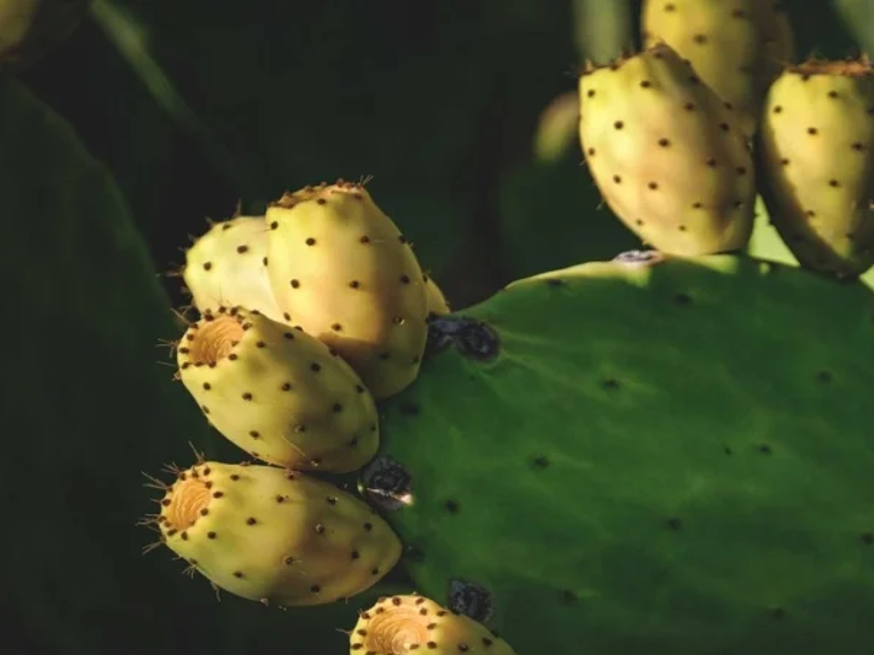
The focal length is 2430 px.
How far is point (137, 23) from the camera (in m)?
1.02
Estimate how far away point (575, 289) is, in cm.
72.7
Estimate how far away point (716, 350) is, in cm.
73.1
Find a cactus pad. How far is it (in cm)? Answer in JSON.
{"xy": [825, 558], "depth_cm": 71.8}
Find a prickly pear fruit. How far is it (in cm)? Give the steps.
Location: (275, 533)
Edge pixels: (161, 506), (397, 562)
Size in the image = √((397 - 161)² + (562 - 506)²) = 243 px
Physical size ≈ 6.6 cm
Depth = focal length · physical size / size in the image = 2430 · 6.6 / 243 = 66.0 cm
